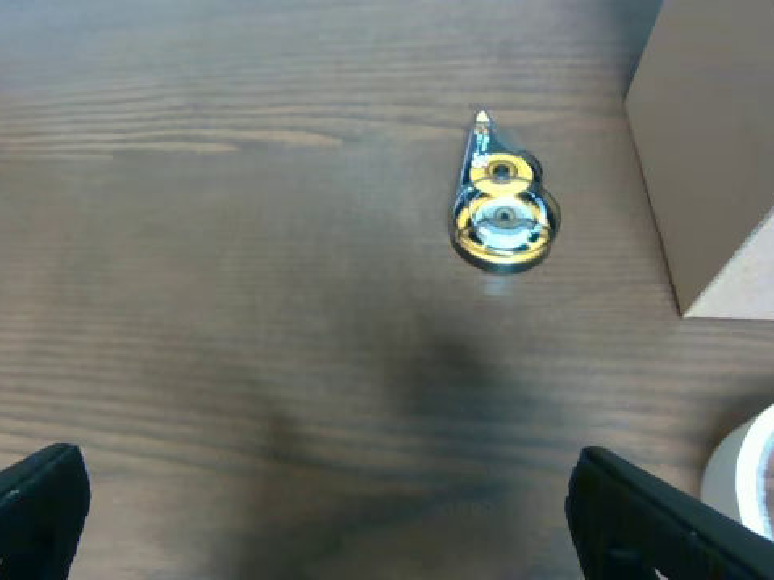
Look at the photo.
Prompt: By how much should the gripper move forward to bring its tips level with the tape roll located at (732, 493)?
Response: approximately 0.040 m

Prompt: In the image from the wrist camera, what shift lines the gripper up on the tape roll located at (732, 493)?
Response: right by 0.121 m, down by 0.049 m

